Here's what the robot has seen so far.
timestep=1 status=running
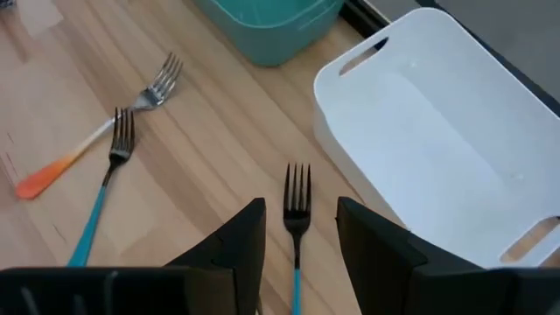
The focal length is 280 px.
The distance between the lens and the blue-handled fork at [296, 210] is twenty-seven centimetres.
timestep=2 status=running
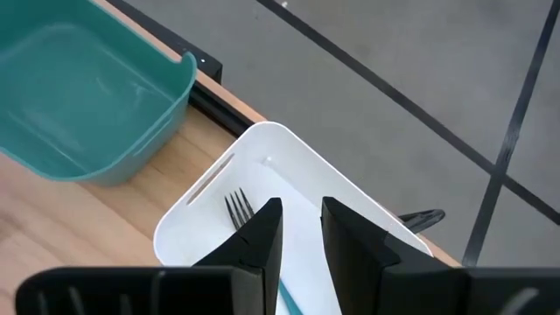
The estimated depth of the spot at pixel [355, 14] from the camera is one hundred sixty-four centimetres.
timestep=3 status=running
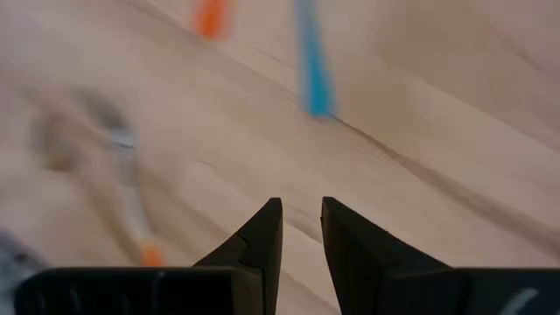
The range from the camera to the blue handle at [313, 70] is nineteen centimetres.
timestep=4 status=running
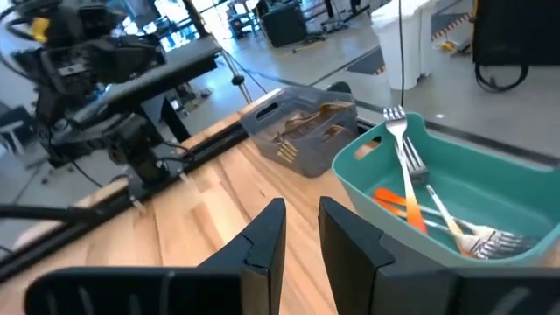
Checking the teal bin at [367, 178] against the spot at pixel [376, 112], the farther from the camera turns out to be the spot at pixel [376, 112].
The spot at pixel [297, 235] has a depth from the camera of thirty-eight centimetres.
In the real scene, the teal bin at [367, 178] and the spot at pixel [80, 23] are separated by forty-six centimetres, point to point.
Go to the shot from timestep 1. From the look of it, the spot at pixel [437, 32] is twenty-four centimetres from the camera.
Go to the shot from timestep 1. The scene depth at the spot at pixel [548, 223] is twenty-three centimetres.
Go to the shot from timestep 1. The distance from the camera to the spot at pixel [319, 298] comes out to twenty-five centimetres.
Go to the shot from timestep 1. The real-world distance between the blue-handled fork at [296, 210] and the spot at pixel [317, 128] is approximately eight centimetres.
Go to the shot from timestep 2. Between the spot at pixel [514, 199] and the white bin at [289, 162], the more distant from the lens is the spot at pixel [514, 199].
